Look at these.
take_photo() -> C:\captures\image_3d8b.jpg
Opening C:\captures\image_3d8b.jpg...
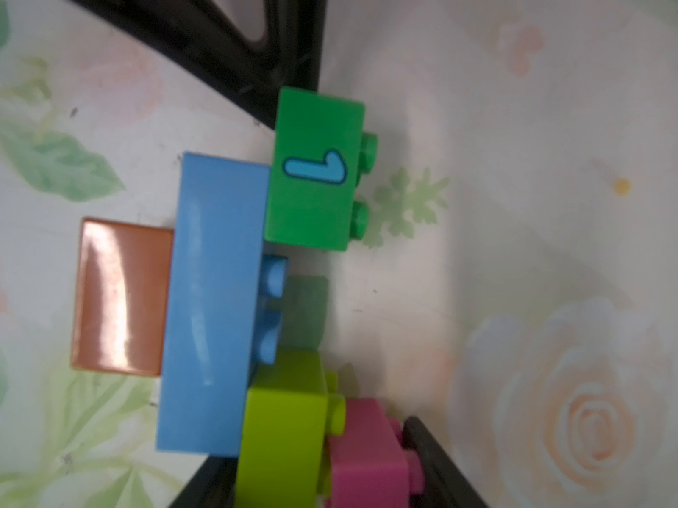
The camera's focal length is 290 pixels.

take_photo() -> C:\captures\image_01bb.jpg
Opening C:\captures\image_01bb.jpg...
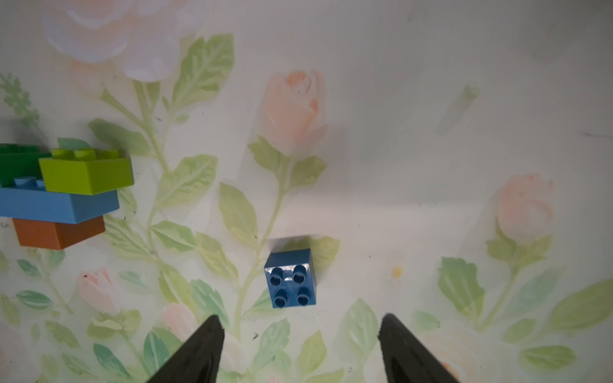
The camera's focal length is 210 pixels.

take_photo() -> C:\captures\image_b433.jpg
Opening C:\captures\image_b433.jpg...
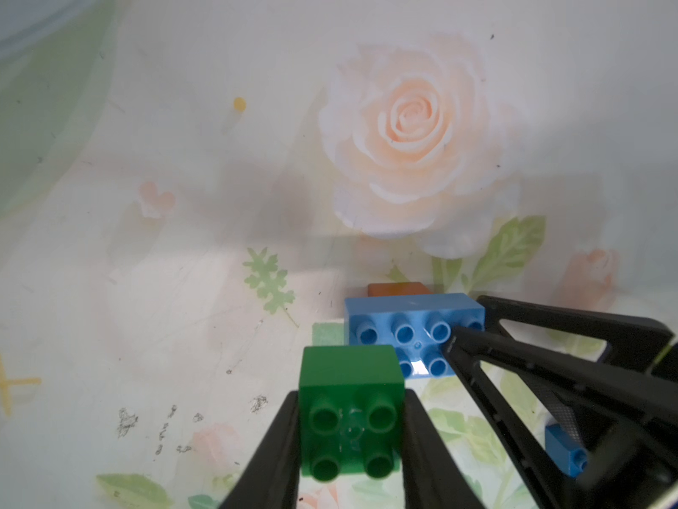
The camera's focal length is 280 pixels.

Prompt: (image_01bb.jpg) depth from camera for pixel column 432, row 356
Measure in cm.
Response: approximately 6.9 centimetres

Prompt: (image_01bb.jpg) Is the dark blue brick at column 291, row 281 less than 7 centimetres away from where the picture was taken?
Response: no

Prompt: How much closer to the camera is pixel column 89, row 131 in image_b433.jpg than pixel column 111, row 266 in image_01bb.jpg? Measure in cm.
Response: 4.3 centimetres

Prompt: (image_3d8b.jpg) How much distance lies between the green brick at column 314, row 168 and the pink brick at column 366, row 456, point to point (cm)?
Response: approximately 6.9 centimetres

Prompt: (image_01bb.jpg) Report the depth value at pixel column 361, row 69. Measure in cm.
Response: approximately 12.9 centimetres

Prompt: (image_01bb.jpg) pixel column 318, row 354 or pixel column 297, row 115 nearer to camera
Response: pixel column 297, row 115

